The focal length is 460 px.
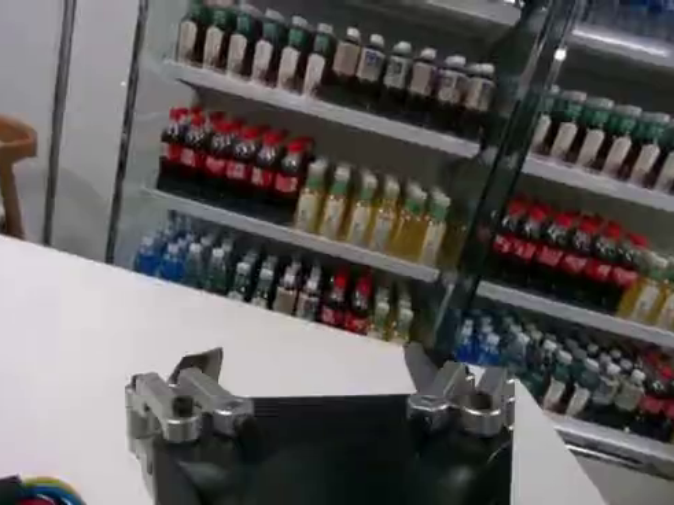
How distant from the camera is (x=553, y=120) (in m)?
1.267

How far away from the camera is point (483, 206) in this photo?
1.191 metres

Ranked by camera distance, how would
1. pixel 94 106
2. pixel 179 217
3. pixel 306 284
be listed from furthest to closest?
1. pixel 94 106
2. pixel 179 217
3. pixel 306 284

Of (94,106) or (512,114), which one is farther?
(94,106)

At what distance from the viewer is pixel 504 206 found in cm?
118.3

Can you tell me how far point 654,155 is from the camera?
1.266 m

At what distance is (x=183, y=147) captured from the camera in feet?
4.178

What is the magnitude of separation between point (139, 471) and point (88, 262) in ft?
1.206

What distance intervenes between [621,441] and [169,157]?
1.543 m

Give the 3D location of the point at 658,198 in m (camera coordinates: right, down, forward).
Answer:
(0.843, -0.142, 1.249)

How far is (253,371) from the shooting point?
448mm

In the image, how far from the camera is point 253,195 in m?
1.323

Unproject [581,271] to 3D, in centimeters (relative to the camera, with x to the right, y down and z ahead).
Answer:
(69.3, 5.3, 133.6)

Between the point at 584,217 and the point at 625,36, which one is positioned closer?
the point at 625,36

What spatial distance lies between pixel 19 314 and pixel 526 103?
3.649ft

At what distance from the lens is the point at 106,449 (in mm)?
300

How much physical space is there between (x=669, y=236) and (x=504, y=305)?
2.066ft

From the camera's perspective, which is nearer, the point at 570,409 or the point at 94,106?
the point at 570,409

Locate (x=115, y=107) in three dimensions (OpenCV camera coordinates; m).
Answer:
(-0.908, -0.594, 1.809)

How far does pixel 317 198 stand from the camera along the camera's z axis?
1.299 m

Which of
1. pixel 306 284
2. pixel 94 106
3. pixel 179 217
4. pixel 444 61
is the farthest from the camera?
pixel 94 106

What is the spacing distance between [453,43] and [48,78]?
5.220 ft

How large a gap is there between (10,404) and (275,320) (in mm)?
306
